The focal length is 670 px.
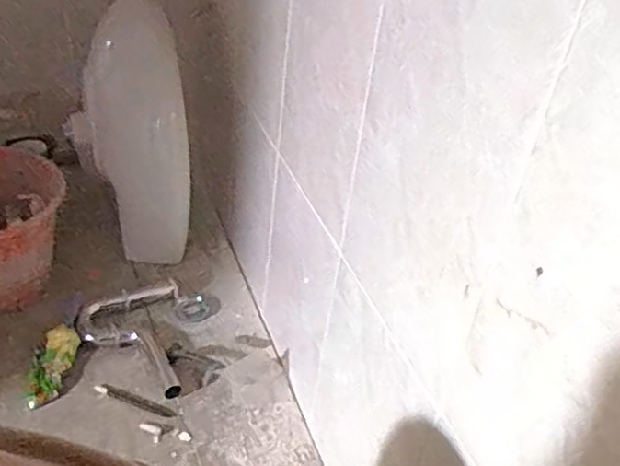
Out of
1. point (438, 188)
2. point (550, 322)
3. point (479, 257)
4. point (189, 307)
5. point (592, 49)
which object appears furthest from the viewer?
point (189, 307)

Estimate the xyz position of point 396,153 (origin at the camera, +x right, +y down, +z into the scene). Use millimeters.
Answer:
(84, -77, 659)

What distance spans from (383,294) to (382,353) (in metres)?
0.07

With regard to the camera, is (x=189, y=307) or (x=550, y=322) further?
(x=189, y=307)

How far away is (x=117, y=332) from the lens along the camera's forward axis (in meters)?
1.11

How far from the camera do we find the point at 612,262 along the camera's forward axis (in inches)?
16.44

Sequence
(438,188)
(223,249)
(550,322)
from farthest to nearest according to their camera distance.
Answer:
(223,249) > (438,188) > (550,322)

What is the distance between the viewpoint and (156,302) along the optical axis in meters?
1.19

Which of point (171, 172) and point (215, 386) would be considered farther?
point (171, 172)

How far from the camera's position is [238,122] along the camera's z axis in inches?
47.42

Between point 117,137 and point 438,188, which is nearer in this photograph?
point 438,188

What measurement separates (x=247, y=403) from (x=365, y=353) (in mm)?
342

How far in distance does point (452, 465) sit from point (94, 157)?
37.48 inches

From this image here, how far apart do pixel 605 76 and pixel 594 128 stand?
0.102 feet

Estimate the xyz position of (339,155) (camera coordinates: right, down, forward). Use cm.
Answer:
(3.5, -9.1, 78.9)

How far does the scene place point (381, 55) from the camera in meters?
0.65

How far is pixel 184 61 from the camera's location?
1133 millimetres

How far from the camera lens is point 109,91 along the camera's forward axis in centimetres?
119.7

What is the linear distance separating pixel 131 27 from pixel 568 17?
83.3 centimetres

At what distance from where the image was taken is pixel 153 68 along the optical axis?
45.83 inches

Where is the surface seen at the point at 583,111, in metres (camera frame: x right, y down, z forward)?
(0.169, -0.074, 0.424)

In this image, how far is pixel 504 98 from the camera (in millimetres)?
489

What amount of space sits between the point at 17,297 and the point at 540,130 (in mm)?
959
